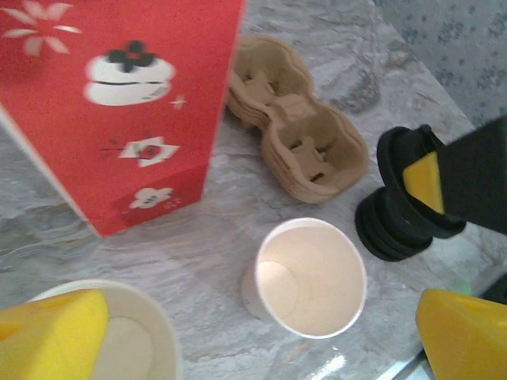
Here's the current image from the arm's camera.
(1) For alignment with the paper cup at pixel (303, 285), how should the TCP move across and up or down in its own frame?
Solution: 4.4 centimeters to the right, 15.4 centimeters down.
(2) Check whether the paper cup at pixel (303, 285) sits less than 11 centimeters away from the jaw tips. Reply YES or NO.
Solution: NO.
